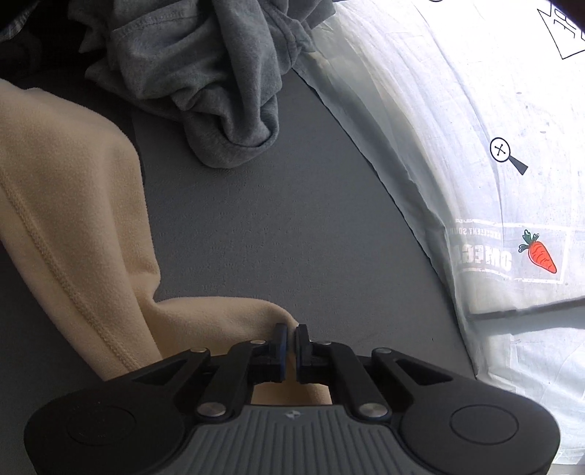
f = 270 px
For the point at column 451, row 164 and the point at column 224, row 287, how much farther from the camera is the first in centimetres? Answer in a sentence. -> Depth difference is 10.1 centimetres.
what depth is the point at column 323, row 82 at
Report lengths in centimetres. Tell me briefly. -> Maybe 23.9 centimetres.
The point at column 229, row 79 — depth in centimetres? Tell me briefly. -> 13.1 centimetres, roughly.
